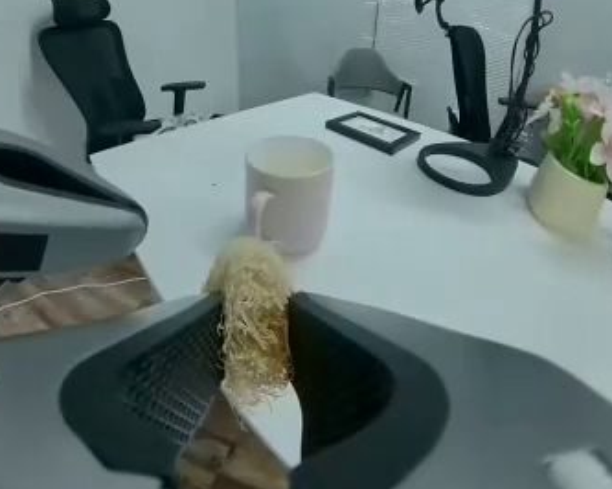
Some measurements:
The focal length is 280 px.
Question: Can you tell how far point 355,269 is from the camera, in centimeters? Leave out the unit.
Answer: 27.3

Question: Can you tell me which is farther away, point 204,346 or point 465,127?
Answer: point 465,127

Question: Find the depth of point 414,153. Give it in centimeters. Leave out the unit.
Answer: 45.9

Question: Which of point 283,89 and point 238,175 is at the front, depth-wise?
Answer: point 238,175

